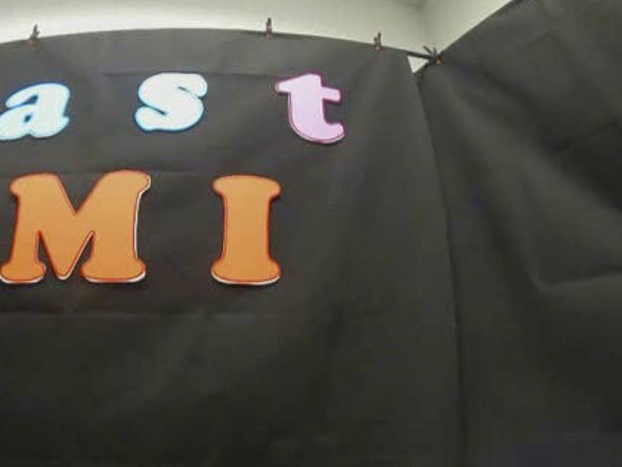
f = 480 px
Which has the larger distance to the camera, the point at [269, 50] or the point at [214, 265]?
the point at [269, 50]
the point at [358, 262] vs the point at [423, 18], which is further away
the point at [423, 18]
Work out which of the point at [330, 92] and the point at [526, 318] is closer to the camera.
the point at [526, 318]
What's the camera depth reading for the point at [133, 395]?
about 104 centimeters
